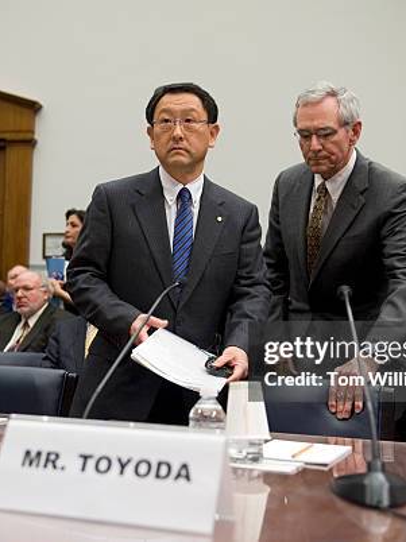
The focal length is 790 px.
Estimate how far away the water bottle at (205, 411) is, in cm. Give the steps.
Edge pixels: (207, 391), (207, 430)
Physical size ≈ 7.4 cm
Size in the image = 430 - 391 = 39 px
Distance from the camera = focal length * physical size / size in the image = 790 * 7.4 / 39 = 149.9 cm
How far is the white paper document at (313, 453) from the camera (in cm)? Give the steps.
Edge pixels: (263, 445), (351, 453)
Physical size ≈ 18.0 cm
Size in the image = sqrt((351 - 263)^2 + (453 - 445)^2) = 88 px
Distance from the camera = focal length * physical size / size in the image = 790 * 18.0 / 88 = 161.6 cm
